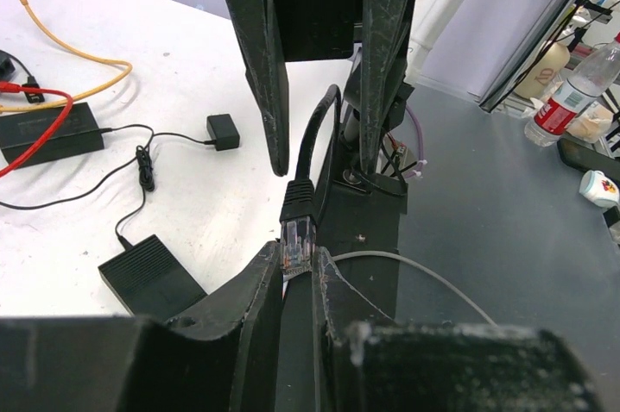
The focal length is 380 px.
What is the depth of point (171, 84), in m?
0.601
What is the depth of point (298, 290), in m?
0.438
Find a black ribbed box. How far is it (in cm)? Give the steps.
Location: (155, 289)
Endpoints: (123, 304), (177, 260)
Span in pixels = sqrt((177 - 123)^2 + (304 - 260)^2) = 70 px
Real span: about 6.6 cm
Depth = focal length * real span / span in pixels = 380 * 6.6 / 70 = 35.8 cm
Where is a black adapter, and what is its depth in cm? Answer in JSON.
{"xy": [77, 140], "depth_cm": 46.0}
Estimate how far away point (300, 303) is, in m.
0.428
